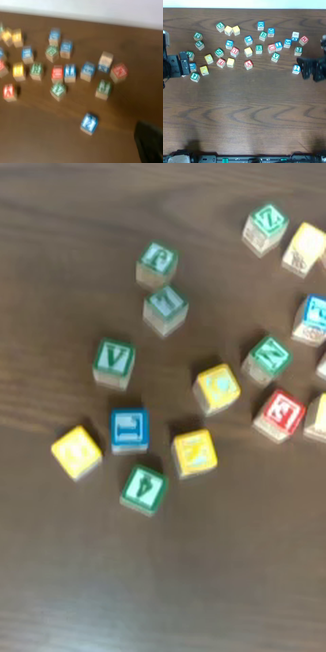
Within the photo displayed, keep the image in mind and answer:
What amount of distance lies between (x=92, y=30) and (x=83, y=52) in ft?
0.320

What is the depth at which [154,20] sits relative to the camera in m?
0.506

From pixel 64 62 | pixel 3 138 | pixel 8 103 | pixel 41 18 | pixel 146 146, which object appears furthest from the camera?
pixel 41 18

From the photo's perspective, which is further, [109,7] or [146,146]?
[109,7]

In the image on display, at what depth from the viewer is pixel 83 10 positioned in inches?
20.41

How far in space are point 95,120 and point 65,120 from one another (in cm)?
7.7

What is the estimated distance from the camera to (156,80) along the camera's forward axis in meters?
0.447

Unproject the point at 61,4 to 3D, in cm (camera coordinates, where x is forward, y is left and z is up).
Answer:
(51.1, 6.7, 26.0)

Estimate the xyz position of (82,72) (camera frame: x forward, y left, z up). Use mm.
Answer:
(417, -1, 25)

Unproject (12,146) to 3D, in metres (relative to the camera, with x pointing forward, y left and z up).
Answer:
(0.352, 0.169, -0.161)

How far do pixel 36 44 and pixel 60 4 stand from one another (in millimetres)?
162

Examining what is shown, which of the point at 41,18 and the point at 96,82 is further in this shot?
the point at 41,18

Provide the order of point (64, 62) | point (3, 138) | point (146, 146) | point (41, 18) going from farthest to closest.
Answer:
point (41, 18)
point (64, 62)
point (3, 138)
point (146, 146)

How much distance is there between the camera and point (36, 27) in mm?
532

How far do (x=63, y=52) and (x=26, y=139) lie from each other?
261mm

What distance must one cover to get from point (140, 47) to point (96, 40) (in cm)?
12.9

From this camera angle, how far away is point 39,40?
50.6 centimetres

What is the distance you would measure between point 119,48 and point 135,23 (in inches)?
4.31

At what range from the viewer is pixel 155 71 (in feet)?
1.509

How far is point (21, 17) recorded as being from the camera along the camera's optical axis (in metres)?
0.556

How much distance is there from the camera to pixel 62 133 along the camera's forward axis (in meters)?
0.373

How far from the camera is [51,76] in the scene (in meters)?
0.409

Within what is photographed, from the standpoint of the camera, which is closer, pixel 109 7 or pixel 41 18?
pixel 109 7
